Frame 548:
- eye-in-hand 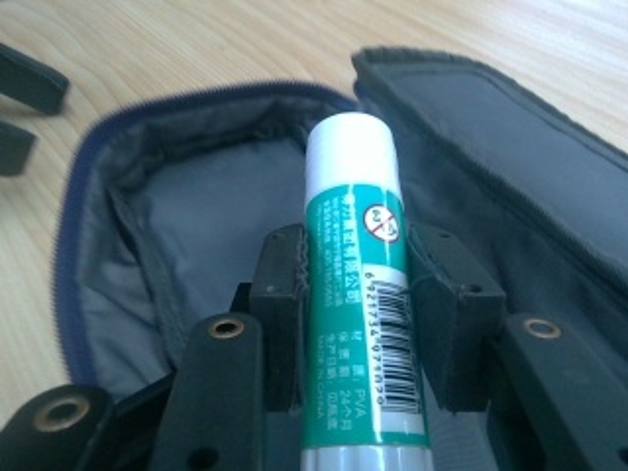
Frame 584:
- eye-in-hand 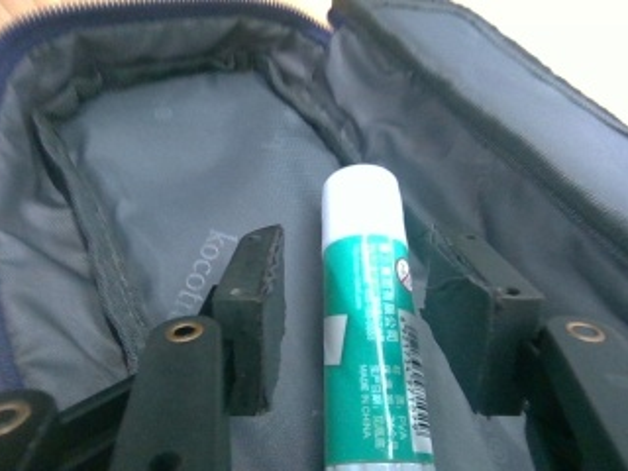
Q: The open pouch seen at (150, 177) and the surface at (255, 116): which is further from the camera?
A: The surface at (255, 116) lies farther out.
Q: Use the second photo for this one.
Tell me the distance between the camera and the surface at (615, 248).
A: Close to 11.2 centimeters.
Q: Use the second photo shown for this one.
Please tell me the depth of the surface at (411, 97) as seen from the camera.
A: 15.7 centimeters from the camera.
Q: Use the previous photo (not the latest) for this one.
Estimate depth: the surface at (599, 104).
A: Approximately 24.4 centimeters.
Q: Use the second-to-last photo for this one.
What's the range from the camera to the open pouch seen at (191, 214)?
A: Roughly 17.9 centimeters from the viewpoint.
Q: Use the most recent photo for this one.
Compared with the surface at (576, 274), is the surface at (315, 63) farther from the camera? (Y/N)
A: Y
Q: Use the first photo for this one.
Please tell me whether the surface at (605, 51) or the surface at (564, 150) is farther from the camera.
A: Farther: the surface at (605, 51)
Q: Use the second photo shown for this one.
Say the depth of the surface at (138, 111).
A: Approximately 16.2 centimeters.
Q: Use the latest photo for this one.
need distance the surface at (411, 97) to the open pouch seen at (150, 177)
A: Around 9.8 centimeters, point to point.
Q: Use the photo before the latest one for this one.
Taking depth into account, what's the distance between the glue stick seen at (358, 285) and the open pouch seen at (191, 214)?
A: Somewhere around 11.2 centimeters.
